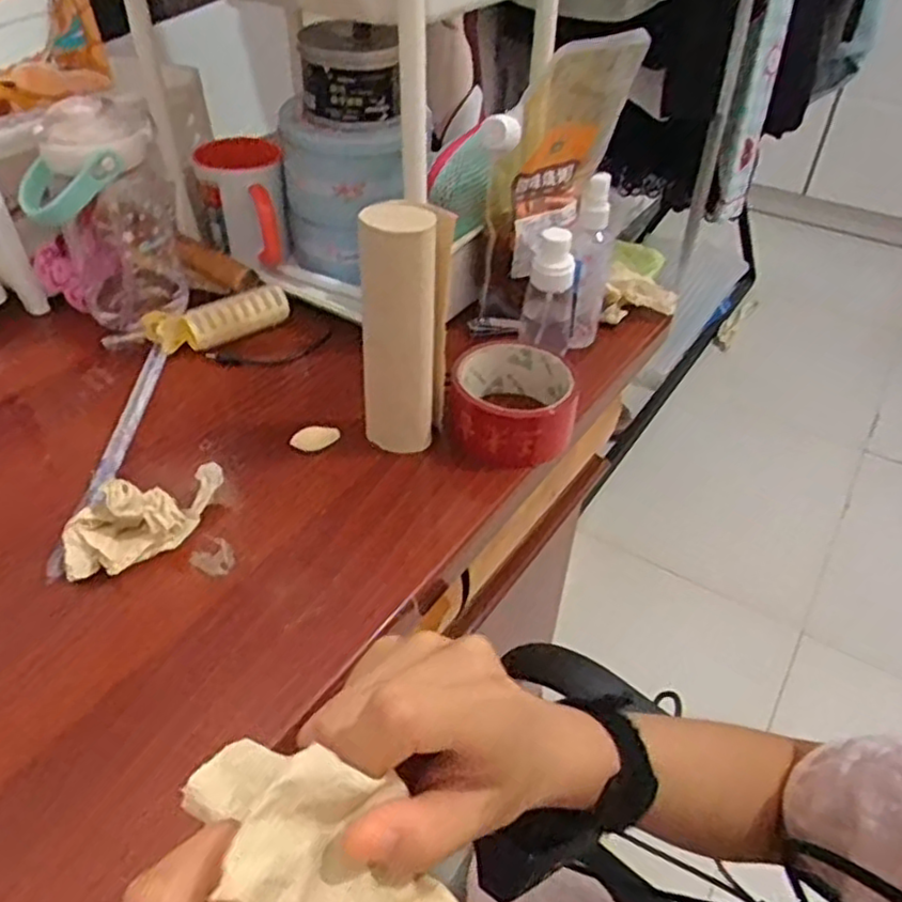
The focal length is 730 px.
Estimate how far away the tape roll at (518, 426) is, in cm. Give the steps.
Endpoints: (448, 403), (578, 403)
Real size ≈ 9.3 cm
Size in the image = 578 - 448 = 130 px
Depth = focal length × real size / size in the image = 730 × 9.3 / 130 = 52.2 cm
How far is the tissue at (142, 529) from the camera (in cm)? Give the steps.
Endpoints: (63, 551), (224, 477)
Real size ≈ 10.7 cm
Size in the image = √((224 - 63)² + (551 - 477)²) = 177 px
Depth = focal length × real size / size in the image = 730 × 10.7 / 177 = 44.1 cm
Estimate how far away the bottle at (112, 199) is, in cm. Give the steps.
Endpoints: (60, 101), (132, 329)
Real size ≈ 18.8 cm
Size in the image = √((132 - 60)² + (329 - 101)²) = 239 px
Depth = focal length × real size / size in the image = 730 × 18.8 / 239 = 57.4 cm
